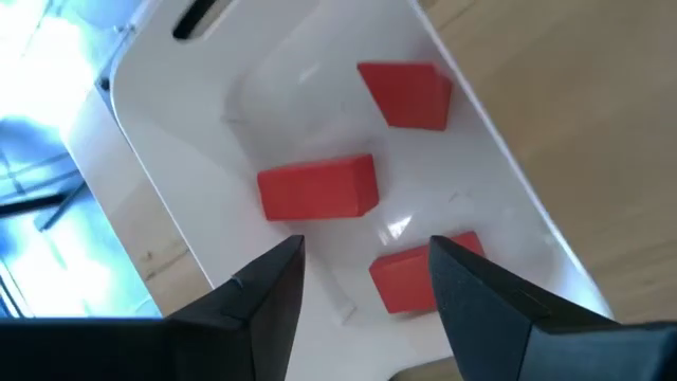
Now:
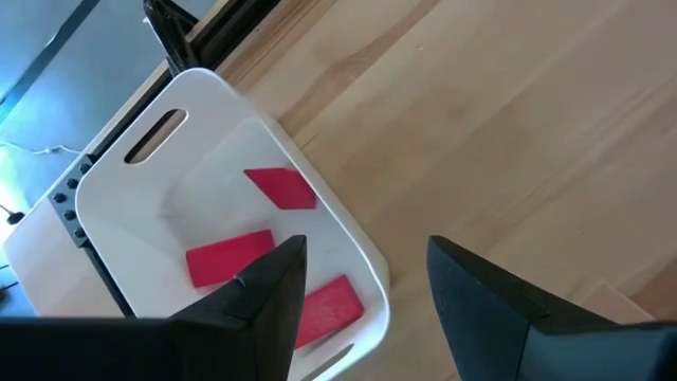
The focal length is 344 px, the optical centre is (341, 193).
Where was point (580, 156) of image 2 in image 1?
out of view
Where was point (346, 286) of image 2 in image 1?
[474, 246]
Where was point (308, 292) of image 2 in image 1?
[415, 244]
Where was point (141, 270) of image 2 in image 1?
[201, 195]
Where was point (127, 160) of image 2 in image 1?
[179, 34]
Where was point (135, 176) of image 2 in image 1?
[190, 58]
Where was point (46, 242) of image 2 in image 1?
[102, 135]
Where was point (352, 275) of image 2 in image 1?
[485, 233]
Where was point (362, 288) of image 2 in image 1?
[497, 253]
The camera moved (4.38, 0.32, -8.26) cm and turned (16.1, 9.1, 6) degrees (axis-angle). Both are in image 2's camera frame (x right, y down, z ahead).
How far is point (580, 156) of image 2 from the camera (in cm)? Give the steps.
In image 1: out of view, so can't triangulate
Estimated depth ≈ 22.4 cm
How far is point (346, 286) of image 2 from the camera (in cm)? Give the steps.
In image 1: (474, 246)
Lens distortion: small
Corrected for the turn = (474, 246) rotated by (-16.1, -9.1, -6) degrees = (432, 334)
Parallax in x = 432 - 346 = 86 px
Pixels from centre = 432 - 341 = 91 px
Depth = (focal length × move right - pixels from centre × move ahead) / parallax = (344 × 4.38 - 91 × (-8.26)) / 86 = (1506.72 - (-751.66)) / 86 = 2258.38 / 86 = 26.3 cm
